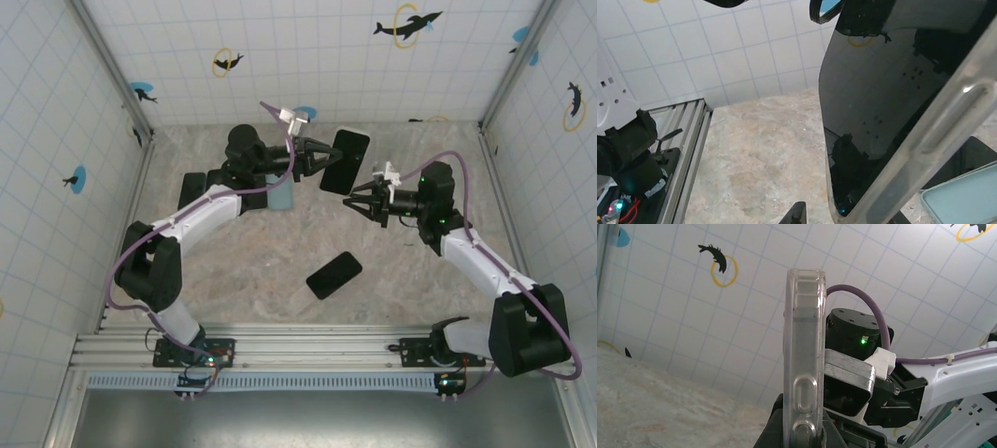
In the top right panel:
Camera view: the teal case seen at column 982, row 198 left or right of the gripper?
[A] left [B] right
B
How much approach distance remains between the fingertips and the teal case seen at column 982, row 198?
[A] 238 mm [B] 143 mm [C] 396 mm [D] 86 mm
A
